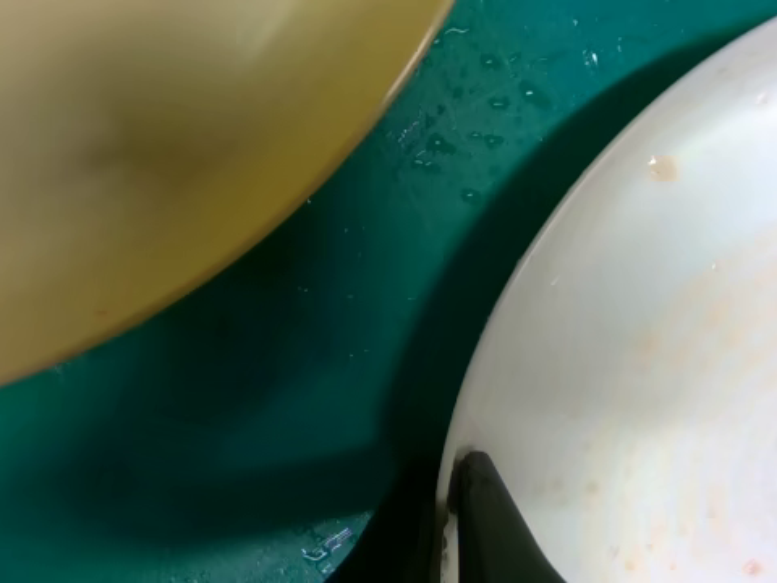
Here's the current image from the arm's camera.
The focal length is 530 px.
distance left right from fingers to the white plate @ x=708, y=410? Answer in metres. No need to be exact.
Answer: Right by 0.06 metres.
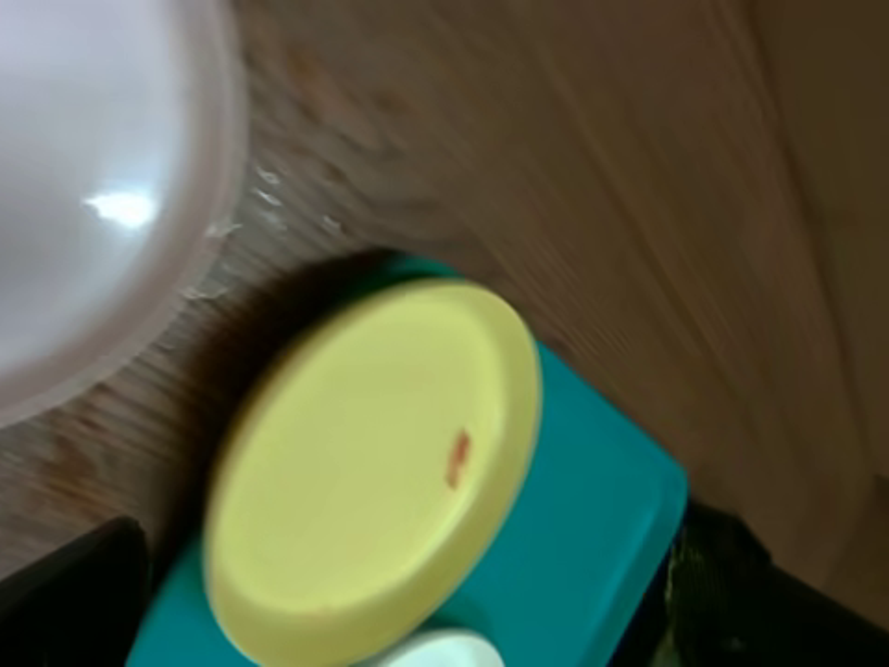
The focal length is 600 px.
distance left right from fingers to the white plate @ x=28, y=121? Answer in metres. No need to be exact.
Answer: Left by 0.11 metres.
